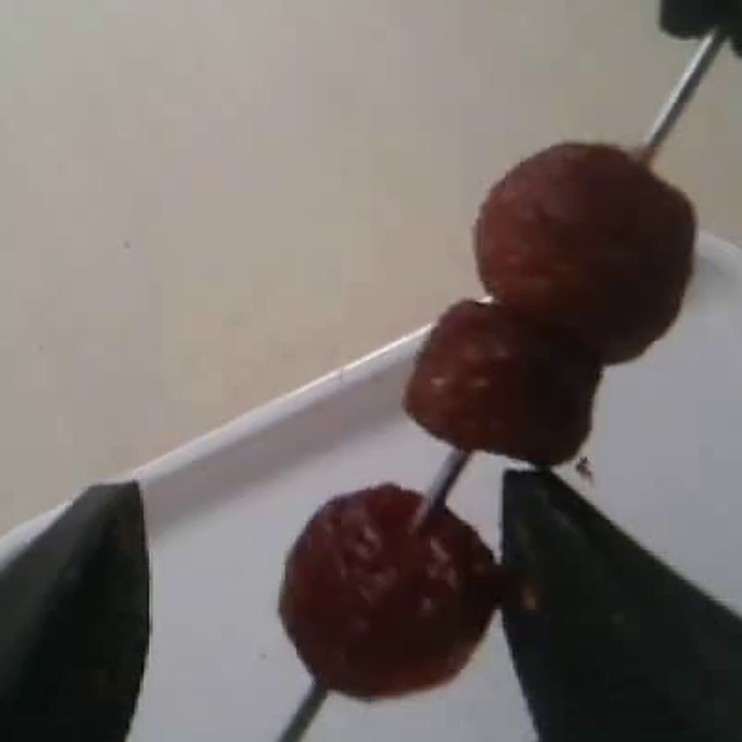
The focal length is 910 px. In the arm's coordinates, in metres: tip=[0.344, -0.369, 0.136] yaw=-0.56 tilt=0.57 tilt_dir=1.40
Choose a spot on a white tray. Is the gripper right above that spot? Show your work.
White tray: pixel (731, 457)
Where the gripper would land: (320, 543)
Offset right in the image ≈ 0.079 m
Offset up in the image ≈ 0.011 m
Image right, in the arm's axes = (cos(yaw), sin(yaw)) = (cos(-0.56), sin(-0.56)) = (0.847, -0.531)
Image up, in the arm's axes = (-sin(yaw), cos(yaw)) = (0.531, 0.847)
Move = offset right × image right + offset up × image up = 0.079 × (0.847, -0.531) + 0.011 × (0.531, 0.847) = (0.073, -0.033) m
Target = tip + move = (0.344, -0.369) + (0.073, -0.033) = (0.417, -0.402) m
Distance to move = √(0.073² + (-0.033)²) = 0.080 m
Lined up (within 0.02 m)? 0.080 ≥ 0.02, so no
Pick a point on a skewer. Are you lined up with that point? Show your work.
Skewer: pixel (308, 709)
Where the gripper would land: (320, 543)
Offset right in the image ≈ -0.037 m
Offset up in the image ≈ -0.060 m
Image right, in the arm's axes = (cos(yaw), sin(yaw)) = (cos(-0.56), sin(-0.56)) = (0.847, -0.531)
Image up, in the arm's axes = (-sin(yaw), cos(yaw)) = (0.531, 0.847)
Move = offset right × image right + offset up × image up = -0.037 × (0.847, -0.531) + (-0.060) × (0.531, 0.847) = (-0.063, -0.031) m
Target = tip + move = (0.344, -0.369) + (-0.063, -0.031) = (0.281, -0.400) m
Distance to move = √((-0.063)² + (-0.031)²) = 0.070 m
Lined up (within 0.02 m)? 0.070 ≥ 0.02, so no
